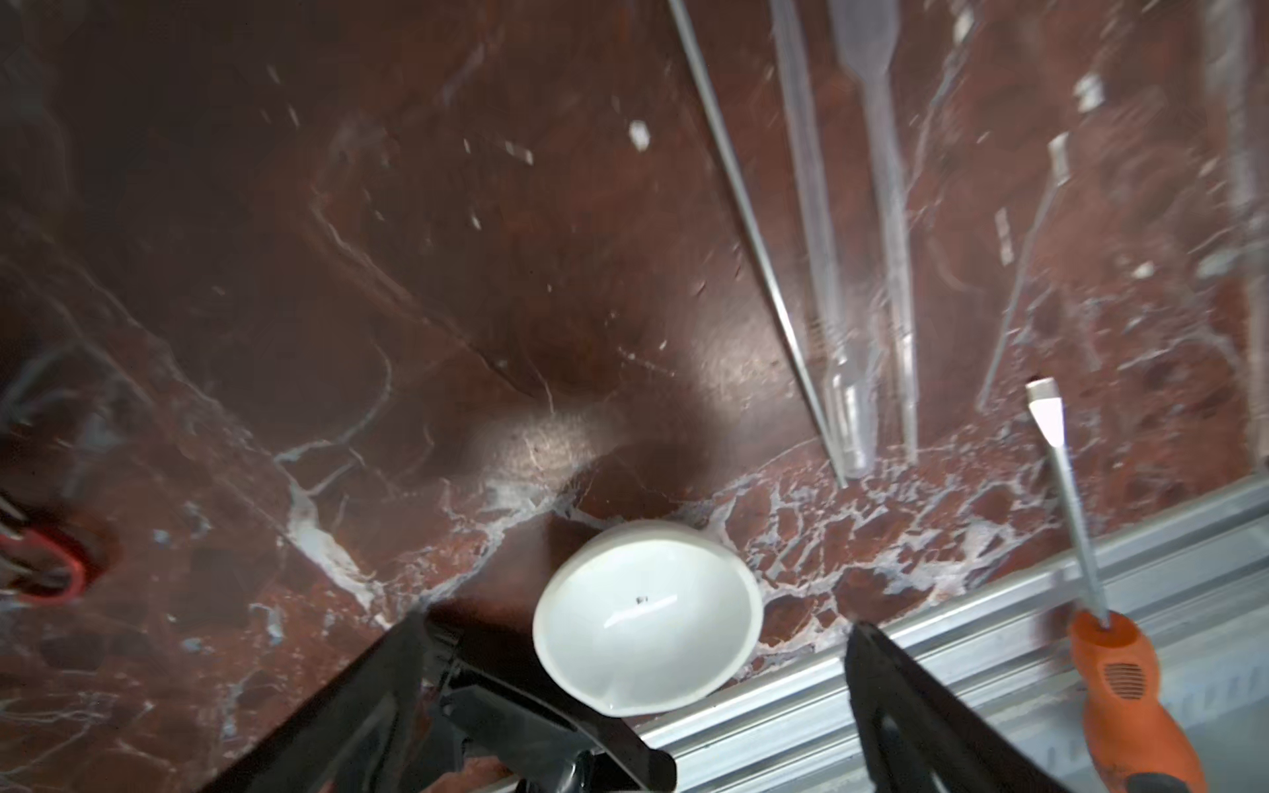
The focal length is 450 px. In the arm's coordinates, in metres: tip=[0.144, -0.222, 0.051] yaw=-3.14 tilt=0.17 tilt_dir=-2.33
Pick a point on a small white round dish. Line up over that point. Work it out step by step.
Small white round dish: pixel (650, 609)
Where the gripper would land: (615, 556)
Gap right in the picture ≈ 0.013 m
Gap up in the picture ≈ -0.031 m
Picture right, in the arm's axes = (cos(yaw), sin(yaw)) = (cos(-3.14), sin(-3.14)) = (-1.000, -0.002)
Picture up, in the arm's axes = (-sin(yaw), cos(yaw)) = (0.002, -1.000)
Move = gap right · picture right + gap up · picture up = 0.013 · (-1.000, -0.002) + (-0.031) · (0.002, -1.000) = (-0.013, 0.031) m
New position = tip + move = (0.144, -0.222) + (-0.013, 0.031) = (0.131, -0.191) m
Length of the move = √((-0.013)² + 0.031²) = 0.034 m
Lined up to begin with (within 0.02 m)? 0.034 ≥ 0.02, so no
